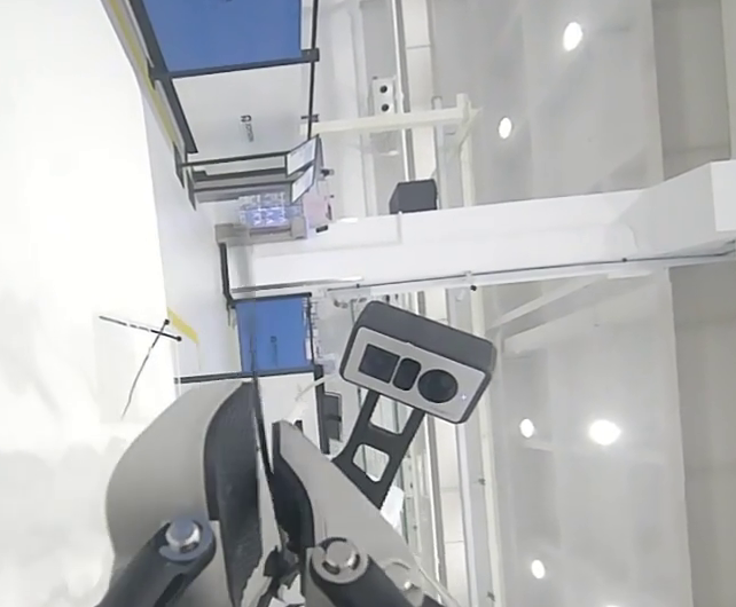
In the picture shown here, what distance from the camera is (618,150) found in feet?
14.660

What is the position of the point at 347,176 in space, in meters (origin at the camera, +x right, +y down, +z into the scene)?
(-0.250, -1.291, 5.962)

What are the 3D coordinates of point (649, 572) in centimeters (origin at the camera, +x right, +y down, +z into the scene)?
(191.4, 183.4, 363.9)

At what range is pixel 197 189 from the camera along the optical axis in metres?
4.445

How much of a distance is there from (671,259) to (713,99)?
3.608ft

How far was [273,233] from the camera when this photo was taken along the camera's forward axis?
474.9 cm

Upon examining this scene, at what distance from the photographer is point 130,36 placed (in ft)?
9.904

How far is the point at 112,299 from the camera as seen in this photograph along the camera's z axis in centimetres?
45.6

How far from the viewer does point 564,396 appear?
15.606ft

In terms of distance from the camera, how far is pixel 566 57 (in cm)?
503.3

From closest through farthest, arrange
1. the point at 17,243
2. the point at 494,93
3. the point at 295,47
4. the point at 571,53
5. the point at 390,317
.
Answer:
the point at 390,317, the point at 17,243, the point at 295,47, the point at 571,53, the point at 494,93

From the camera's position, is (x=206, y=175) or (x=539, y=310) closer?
(x=206, y=175)

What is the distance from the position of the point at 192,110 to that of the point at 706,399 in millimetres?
3881

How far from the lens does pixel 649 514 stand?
12.278 feet

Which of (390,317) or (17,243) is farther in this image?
(17,243)

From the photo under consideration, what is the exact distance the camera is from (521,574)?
4898mm

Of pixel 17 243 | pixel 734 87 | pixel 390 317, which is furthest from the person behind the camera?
pixel 734 87

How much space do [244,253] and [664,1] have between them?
332.6cm

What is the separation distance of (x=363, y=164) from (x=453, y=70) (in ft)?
4.368

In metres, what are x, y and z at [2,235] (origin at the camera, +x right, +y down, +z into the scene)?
(-0.203, -0.041, 0.271)

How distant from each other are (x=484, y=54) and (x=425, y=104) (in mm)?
661

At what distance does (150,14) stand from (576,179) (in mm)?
3392
